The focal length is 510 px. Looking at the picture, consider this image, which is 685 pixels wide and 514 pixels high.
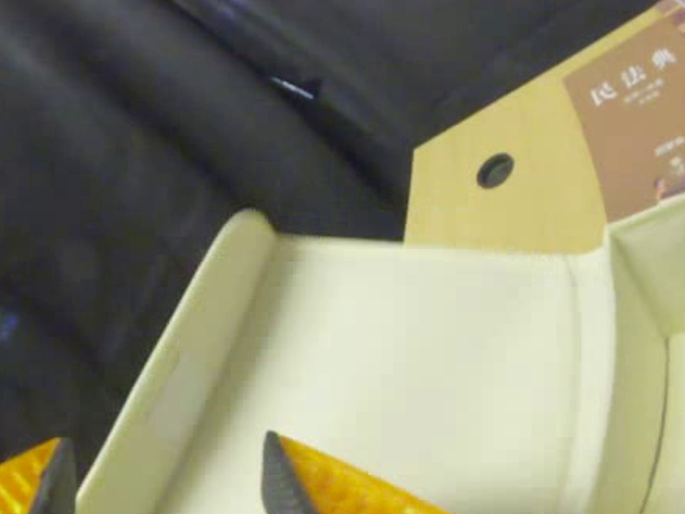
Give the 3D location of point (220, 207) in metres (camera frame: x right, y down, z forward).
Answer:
(-0.178, -0.084, 0.738)

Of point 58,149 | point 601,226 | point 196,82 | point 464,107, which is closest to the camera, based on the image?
point 601,226

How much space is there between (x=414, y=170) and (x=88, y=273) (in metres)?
0.50

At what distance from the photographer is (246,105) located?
75.8cm

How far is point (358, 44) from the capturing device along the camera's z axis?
0.78m

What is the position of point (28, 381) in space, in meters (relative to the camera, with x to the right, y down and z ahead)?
(-0.359, 0.177, 0.509)

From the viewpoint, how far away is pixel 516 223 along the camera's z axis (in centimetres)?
55.7

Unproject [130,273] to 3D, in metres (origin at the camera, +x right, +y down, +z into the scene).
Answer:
(-0.276, 0.026, 0.634)

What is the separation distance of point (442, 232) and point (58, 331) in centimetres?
49.8

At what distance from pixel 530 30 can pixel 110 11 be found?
0.66 metres

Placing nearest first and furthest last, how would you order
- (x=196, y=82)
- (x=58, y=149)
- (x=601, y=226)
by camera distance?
(x=601, y=226) < (x=58, y=149) < (x=196, y=82)

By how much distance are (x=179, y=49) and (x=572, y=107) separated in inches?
22.59

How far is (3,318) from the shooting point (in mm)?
505

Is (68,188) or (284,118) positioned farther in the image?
(284,118)

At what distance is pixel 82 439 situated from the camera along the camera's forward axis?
0.53 meters

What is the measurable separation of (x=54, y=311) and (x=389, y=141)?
24.94 inches

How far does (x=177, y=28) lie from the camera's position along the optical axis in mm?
702

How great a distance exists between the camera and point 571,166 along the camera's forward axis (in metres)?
0.53

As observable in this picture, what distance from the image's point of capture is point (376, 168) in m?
0.92

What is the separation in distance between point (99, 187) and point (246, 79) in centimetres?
31.4

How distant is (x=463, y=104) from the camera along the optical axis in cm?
84.0

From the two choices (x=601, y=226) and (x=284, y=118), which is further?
(x=284, y=118)

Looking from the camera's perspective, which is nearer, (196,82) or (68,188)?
(68,188)
